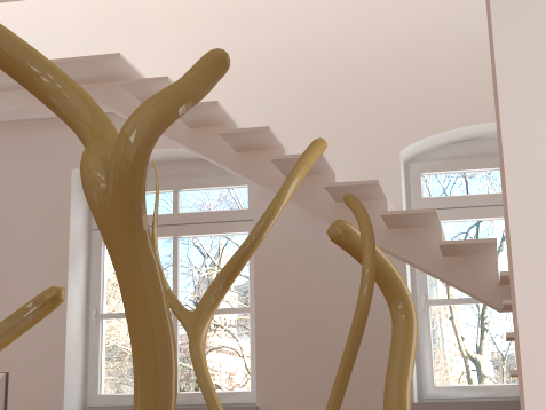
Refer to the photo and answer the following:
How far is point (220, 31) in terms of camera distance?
7085mm

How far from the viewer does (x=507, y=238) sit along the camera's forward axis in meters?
2.81

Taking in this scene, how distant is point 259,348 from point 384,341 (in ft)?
2.63

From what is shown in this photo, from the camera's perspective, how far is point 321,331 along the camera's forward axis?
6.54 meters

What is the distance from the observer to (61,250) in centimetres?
702

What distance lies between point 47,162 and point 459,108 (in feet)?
9.48

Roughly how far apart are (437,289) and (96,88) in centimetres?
354

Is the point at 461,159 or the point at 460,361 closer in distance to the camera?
the point at 461,159

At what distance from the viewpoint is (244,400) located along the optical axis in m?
6.89

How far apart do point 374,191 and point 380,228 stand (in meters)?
0.29

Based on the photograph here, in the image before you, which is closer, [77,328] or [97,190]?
[97,190]

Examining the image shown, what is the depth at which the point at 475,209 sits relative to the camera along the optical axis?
681cm

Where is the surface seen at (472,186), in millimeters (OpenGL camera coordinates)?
(1685, 163, -8616)

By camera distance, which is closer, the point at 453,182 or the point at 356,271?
the point at 356,271

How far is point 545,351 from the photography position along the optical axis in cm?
244

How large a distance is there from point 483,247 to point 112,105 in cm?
249

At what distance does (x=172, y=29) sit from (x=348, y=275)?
217 cm

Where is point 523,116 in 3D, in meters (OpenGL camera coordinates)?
(0.63, 0.22, -2.55)

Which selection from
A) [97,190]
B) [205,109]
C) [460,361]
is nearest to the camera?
[97,190]

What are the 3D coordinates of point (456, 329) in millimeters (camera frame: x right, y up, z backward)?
(1498, -1010, -8425)

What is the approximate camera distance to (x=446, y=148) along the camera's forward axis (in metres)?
6.95

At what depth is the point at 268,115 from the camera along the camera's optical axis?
271 inches

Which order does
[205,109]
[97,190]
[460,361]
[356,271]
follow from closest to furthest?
[97,190]
[205,109]
[356,271]
[460,361]
